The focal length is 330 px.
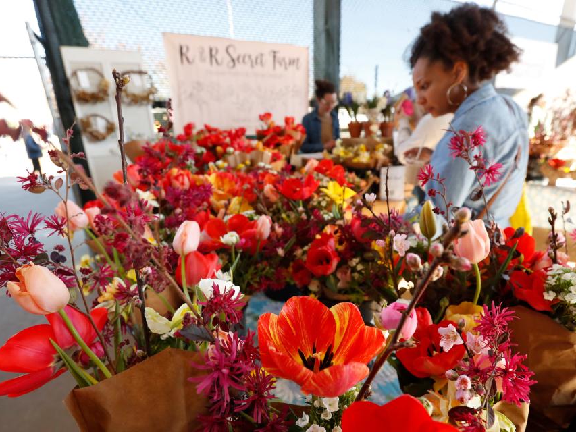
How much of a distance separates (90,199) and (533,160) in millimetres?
3255

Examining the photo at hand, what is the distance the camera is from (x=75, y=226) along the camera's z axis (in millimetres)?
525

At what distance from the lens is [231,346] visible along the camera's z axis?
0.23 m

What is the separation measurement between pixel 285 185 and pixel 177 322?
44cm

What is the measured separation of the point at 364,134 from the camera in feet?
8.89

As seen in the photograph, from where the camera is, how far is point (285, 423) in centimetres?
27

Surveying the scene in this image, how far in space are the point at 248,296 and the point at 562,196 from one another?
181cm

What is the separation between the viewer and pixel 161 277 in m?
0.26

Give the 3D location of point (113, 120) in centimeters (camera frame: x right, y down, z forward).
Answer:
(-126, -70, 243)

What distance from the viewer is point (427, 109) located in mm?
1137

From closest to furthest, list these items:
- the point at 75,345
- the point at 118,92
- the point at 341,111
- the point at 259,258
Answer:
the point at 118,92 < the point at 75,345 < the point at 259,258 < the point at 341,111

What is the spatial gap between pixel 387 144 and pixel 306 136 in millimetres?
801

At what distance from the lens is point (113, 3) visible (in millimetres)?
2391

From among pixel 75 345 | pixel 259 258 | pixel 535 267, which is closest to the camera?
pixel 75 345

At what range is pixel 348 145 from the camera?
2.04 metres

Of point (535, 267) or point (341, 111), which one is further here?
point (341, 111)

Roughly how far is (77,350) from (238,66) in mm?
2496

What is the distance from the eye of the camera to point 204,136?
177 centimetres

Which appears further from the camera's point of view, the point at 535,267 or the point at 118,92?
the point at 535,267

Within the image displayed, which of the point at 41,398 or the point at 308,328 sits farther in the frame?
the point at 41,398

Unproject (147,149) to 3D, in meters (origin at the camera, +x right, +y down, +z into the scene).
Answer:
(-0.31, -0.15, 0.75)

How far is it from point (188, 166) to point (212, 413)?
1131 mm

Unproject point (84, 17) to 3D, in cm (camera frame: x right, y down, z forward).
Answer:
(-141, -138, 233)
